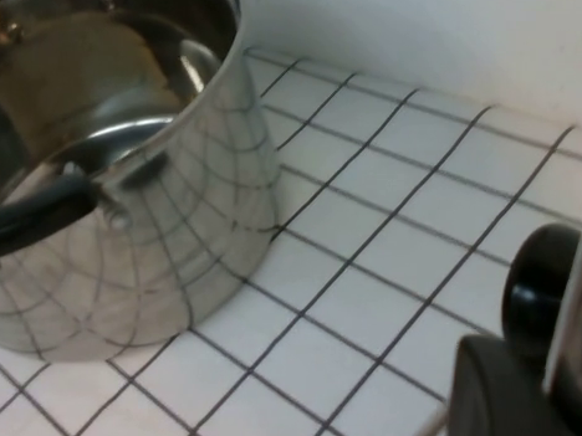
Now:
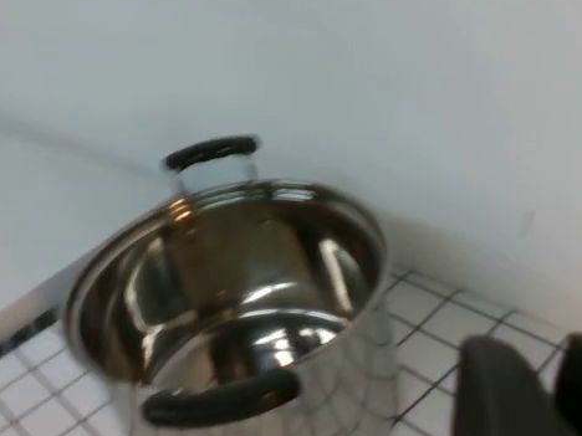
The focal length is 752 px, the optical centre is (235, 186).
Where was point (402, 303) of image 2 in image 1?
[289, 95]
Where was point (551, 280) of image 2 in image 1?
[466, 39]
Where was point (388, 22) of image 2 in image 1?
out of view
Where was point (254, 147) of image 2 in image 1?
out of view
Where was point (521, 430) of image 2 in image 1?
on the gripper
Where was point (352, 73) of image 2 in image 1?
out of view
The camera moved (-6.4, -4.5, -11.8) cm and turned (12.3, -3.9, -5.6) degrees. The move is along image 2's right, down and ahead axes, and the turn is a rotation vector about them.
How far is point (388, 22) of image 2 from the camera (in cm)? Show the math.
Same point in image 1: out of view, so can't triangulate
Depth ~ 55.0 cm
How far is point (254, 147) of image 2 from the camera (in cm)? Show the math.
Same point in image 1: out of view, so can't triangulate
Depth ~ 63.3 cm
